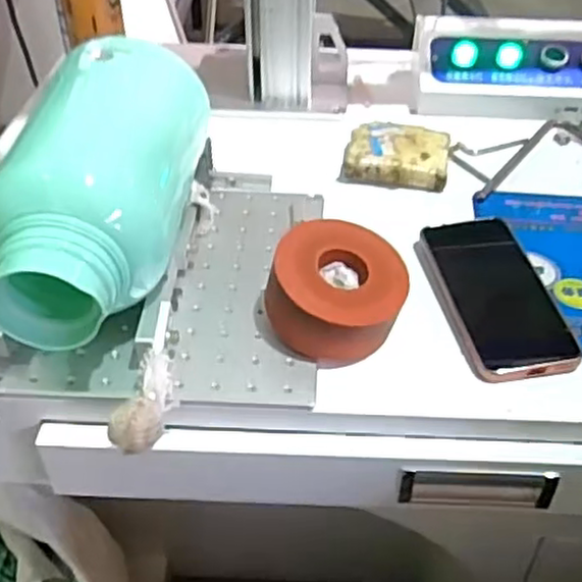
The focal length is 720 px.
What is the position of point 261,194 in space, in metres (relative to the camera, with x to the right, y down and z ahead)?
(-0.027, -0.091, 0.662)

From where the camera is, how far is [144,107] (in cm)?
54.1

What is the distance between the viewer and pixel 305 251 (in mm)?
510

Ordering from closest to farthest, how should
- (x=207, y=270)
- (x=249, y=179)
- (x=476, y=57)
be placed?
(x=207, y=270)
(x=249, y=179)
(x=476, y=57)

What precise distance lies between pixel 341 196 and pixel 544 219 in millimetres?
185

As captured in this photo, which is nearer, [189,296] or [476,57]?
[189,296]

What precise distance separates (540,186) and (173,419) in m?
0.415

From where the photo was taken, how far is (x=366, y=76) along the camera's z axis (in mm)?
849

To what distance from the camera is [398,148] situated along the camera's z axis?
0.674 m

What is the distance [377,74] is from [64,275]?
545mm

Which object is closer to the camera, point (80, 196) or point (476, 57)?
point (80, 196)

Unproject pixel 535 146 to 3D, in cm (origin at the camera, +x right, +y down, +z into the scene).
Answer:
(25.3, -15.0, 72.5)

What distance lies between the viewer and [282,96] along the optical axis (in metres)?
0.774

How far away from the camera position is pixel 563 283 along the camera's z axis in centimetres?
57.8

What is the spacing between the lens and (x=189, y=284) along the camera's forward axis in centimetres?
57.2

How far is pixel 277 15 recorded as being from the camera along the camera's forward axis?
2.347ft

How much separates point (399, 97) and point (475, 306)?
1.156 ft

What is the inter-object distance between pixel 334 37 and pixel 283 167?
0.195m

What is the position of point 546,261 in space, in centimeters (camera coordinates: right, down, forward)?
(21.4, -2.6, 59.4)

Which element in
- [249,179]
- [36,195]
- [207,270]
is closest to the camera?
[36,195]

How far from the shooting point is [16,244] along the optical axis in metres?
0.440

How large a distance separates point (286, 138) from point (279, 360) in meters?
0.304
